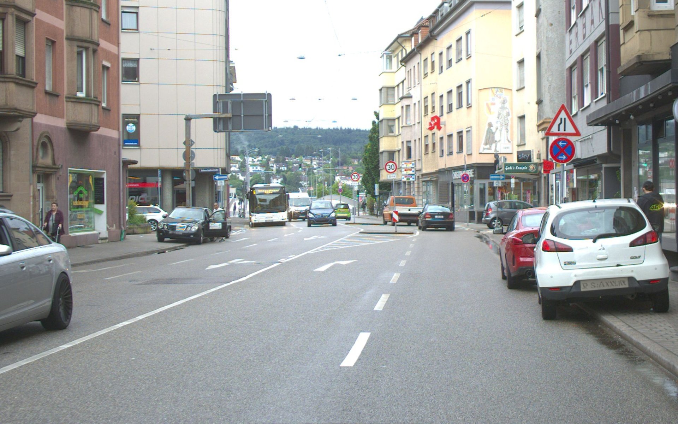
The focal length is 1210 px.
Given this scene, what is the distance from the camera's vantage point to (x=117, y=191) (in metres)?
45.2

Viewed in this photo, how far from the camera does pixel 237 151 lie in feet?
243

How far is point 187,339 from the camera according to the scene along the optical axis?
13.6 m

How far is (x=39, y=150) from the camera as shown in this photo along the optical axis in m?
36.7

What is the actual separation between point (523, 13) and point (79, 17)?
28102mm

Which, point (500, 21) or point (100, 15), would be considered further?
point (500, 21)

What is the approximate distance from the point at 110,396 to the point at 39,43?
26915 millimetres

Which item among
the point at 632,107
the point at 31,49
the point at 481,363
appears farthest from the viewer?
the point at 31,49

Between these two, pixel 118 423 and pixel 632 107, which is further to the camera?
pixel 632 107

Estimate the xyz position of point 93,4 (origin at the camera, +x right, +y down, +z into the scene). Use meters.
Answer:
(-8.19, -6.80, 40.68)

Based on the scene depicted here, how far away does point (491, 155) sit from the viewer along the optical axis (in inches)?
3018

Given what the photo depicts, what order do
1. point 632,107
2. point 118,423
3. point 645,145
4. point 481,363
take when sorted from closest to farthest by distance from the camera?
point 118,423 < point 481,363 < point 632,107 < point 645,145

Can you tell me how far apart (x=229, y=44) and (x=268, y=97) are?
17.3 meters

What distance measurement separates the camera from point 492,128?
76688 millimetres

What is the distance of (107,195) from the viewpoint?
45.1m

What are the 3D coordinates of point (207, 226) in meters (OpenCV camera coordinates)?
(-5.14, 0.75, 48.05)

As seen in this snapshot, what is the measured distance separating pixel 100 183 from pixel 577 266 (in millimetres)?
31880

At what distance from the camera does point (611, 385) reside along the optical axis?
10550 mm

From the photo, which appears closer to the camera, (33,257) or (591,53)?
(33,257)

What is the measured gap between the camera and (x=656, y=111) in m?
24.6

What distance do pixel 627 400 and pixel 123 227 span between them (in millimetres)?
37886

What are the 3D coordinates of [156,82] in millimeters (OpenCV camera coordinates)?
(-10668, -7341, 71720)

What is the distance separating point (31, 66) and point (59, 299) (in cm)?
2225
